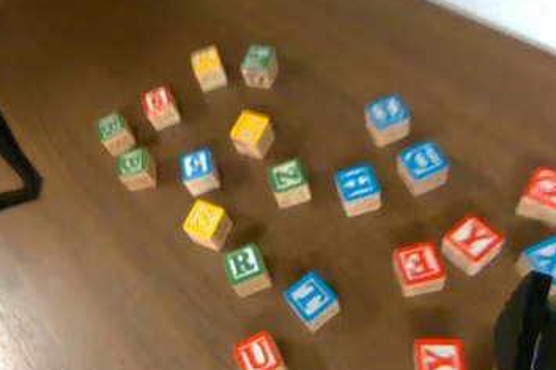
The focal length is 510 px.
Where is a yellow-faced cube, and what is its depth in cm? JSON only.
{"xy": [252, 134], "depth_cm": 50.0}
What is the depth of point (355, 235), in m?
0.45
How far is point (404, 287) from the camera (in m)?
0.40
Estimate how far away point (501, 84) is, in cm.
48.2
